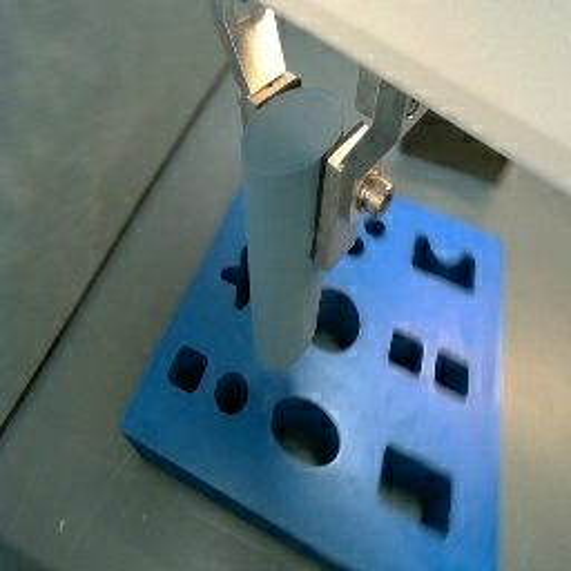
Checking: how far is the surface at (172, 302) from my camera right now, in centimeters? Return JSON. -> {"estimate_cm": 31.9}
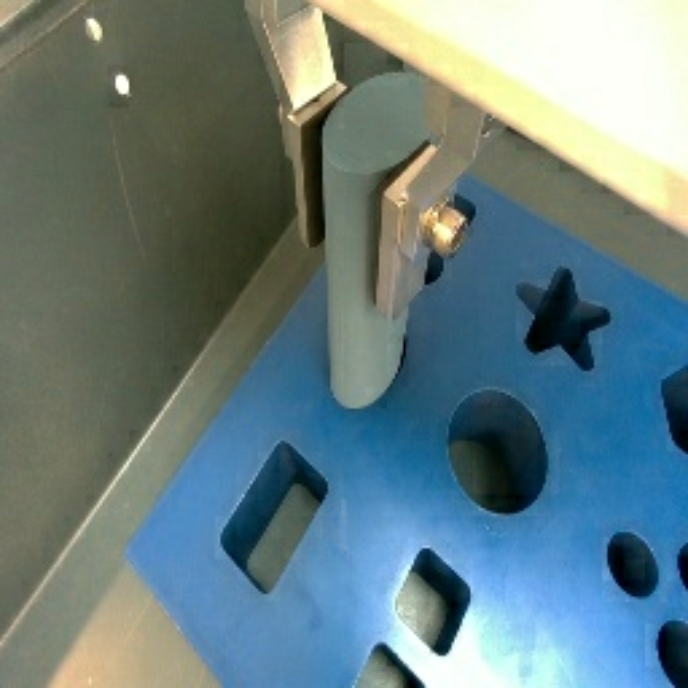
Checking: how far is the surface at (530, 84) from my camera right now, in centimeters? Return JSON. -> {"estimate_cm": 6.6}
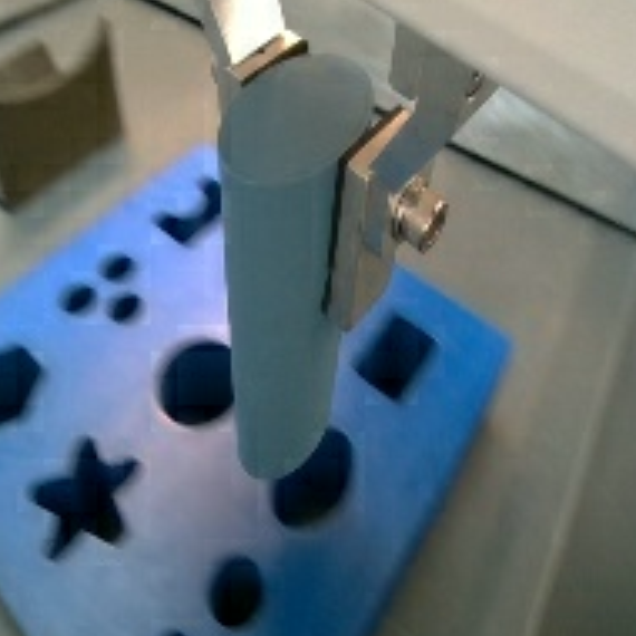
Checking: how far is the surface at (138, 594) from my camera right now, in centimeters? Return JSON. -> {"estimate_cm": 19.1}
